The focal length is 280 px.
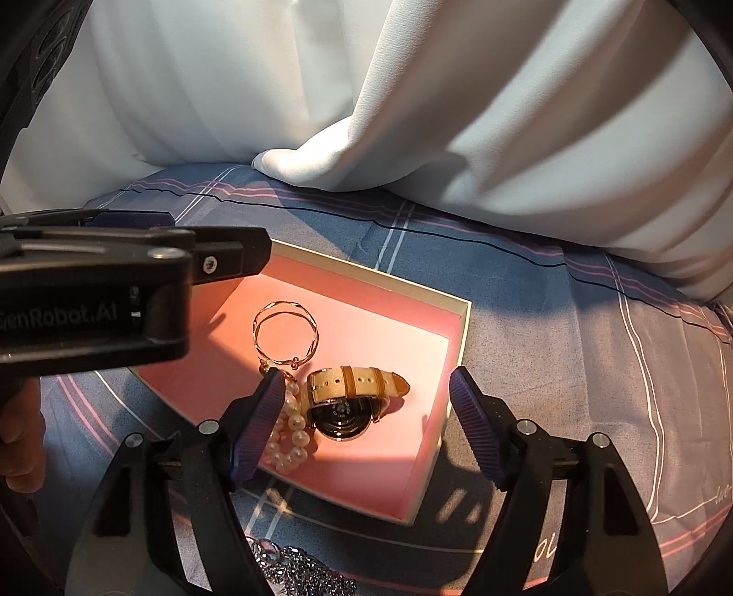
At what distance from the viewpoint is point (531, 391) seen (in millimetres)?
184

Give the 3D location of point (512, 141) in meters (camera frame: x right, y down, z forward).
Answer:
(0.109, -0.115, 0.165)

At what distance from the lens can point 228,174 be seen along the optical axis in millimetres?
400

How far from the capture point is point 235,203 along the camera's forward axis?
0.352 metres

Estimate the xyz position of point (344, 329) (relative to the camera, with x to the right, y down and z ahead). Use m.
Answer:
(-0.017, 0.027, 0.225)

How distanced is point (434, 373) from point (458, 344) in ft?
0.134

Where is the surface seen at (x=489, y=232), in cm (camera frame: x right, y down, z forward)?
(14.5, -7.5, 30.2)

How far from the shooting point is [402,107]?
0.156 m

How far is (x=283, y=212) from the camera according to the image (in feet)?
1.082

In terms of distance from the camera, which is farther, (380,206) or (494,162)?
(380,206)

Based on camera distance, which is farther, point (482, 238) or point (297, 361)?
point (482, 238)

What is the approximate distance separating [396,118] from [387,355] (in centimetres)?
17.5

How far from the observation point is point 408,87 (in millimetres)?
137

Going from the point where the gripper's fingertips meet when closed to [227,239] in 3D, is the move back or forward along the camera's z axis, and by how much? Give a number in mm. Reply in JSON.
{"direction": "back", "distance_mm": 44}

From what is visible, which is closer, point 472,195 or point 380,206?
point 472,195

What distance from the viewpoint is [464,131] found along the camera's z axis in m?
0.181

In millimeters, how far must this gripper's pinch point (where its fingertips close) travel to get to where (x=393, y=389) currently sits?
31

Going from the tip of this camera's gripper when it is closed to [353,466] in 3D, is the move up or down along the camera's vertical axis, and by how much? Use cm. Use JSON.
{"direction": "down", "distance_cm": 7.3}

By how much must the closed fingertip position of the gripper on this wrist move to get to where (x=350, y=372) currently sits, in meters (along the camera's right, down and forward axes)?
(-0.009, 0.003, 0.012)

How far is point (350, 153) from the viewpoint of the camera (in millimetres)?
188

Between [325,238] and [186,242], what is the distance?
23.7cm

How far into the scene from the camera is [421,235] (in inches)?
11.90

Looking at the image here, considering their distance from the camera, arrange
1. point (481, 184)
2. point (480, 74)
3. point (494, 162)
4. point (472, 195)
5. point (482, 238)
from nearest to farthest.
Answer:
point (480, 74) → point (494, 162) → point (481, 184) → point (472, 195) → point (482, 238)

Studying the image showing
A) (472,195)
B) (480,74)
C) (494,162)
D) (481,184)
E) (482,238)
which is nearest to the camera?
(480,74)

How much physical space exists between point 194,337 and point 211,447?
0.177 m

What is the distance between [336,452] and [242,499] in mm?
73

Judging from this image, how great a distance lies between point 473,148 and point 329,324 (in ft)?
0.599
